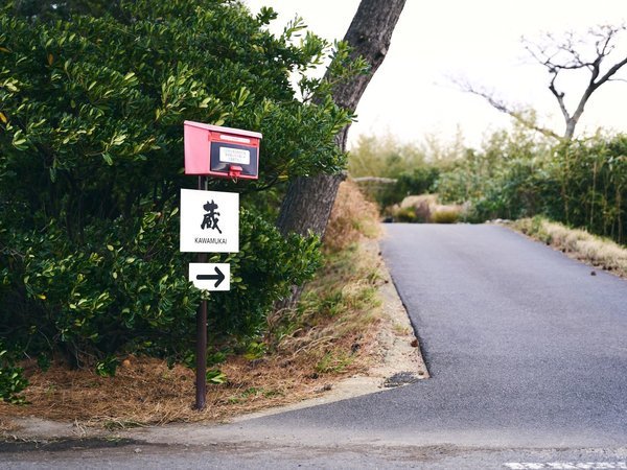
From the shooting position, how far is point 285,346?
788cm

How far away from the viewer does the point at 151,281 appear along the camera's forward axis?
218 inches

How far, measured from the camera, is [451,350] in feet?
24.4

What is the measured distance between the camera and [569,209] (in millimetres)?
15867

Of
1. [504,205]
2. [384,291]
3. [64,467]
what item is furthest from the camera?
[504,205]

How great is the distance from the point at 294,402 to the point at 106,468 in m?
2.06

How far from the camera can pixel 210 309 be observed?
6402 millimetres

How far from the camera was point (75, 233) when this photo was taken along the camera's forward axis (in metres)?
6.55

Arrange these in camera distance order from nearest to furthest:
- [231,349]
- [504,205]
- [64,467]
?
[64,467]
[231,349]
[504,205]

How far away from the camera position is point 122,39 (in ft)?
20.9

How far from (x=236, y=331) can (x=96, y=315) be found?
3.99 feet

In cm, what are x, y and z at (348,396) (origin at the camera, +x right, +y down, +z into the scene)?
(31, 144, 637)

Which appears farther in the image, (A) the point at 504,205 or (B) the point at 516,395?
(A) the point at 504,205

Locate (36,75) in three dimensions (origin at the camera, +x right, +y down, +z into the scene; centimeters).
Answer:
(-220, -127, 566)

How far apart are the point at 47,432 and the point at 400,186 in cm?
2253

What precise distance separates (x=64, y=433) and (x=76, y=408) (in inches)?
23.8

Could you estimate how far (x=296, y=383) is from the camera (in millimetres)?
6801

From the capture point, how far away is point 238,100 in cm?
595

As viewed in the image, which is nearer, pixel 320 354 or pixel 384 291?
pixel 320 354

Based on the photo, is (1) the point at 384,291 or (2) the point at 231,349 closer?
(2) the point at 231,349

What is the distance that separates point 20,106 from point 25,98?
0.23ft

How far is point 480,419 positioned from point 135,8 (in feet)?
15.7

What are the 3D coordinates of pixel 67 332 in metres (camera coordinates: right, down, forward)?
(-1.93, 0.77, 5.59)
